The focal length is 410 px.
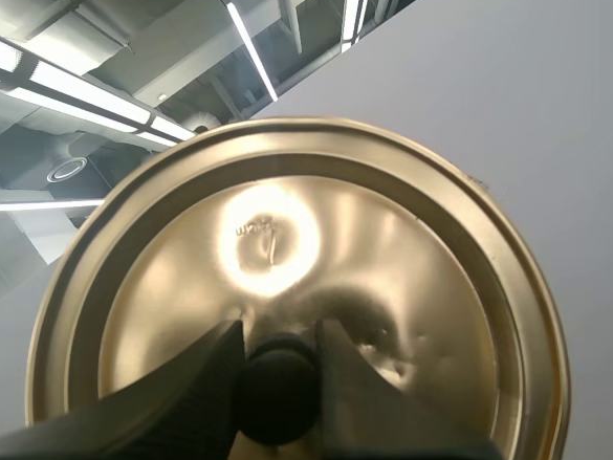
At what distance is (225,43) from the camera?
2476 mm

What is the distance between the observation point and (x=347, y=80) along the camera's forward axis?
37.7 cm

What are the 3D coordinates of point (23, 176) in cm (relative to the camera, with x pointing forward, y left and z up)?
(212.1, 143.8, 27.2)

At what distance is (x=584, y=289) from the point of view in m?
0.362

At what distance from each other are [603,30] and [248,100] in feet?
9.593

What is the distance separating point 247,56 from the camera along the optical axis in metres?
2.663

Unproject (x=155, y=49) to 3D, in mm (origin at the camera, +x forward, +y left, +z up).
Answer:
(2273, 827, 991)

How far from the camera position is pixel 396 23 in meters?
0.375

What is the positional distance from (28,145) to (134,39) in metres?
0.765

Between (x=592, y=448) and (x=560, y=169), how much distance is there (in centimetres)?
27.5

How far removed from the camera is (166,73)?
2.497 metres

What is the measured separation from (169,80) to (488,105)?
2554 mm

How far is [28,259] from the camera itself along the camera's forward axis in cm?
203.7

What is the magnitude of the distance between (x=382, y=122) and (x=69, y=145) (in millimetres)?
2188

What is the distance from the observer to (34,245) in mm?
2075

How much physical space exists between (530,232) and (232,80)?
2.755 m

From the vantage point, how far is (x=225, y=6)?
7.234ft

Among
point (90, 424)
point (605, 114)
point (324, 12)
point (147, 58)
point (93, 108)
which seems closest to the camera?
point (90, 424)

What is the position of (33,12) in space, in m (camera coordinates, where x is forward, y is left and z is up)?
(1.801, 1.172, 0.936)

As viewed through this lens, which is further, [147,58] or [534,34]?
[147,58]

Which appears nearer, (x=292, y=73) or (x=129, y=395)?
(x=129, y=395)

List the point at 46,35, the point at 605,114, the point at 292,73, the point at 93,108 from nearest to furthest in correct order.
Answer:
the point at 605,114, the point at 93,108, the point at 46,35, the point at 292,73

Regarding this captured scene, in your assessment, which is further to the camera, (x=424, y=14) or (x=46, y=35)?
(x=46, y=35)
